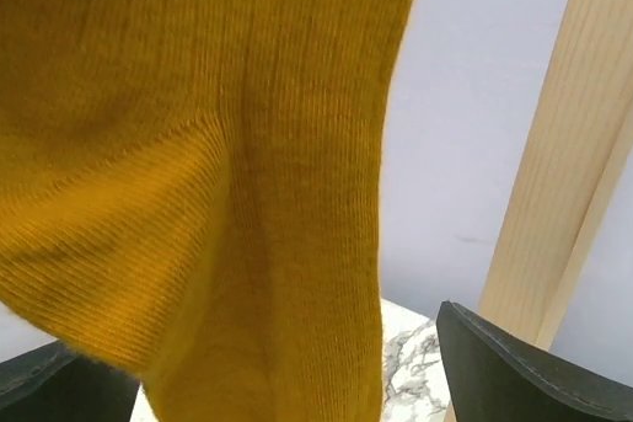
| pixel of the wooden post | (583, 135) |
